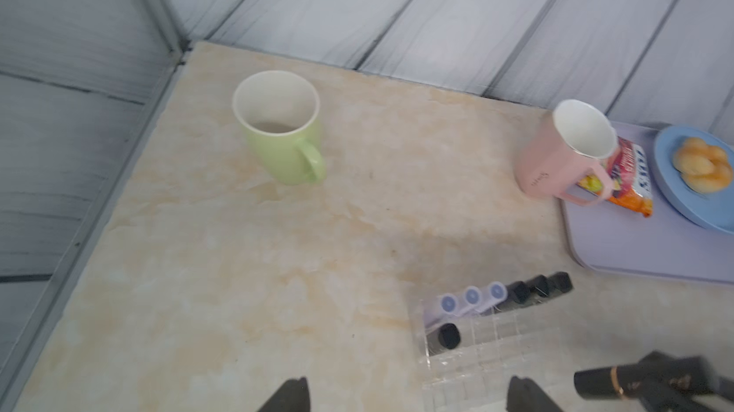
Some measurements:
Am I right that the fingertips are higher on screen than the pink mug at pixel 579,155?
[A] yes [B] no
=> [B]
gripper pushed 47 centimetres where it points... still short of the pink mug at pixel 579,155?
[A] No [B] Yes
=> [A]
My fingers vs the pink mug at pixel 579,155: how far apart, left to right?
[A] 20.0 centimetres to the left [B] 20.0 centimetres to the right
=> [B]
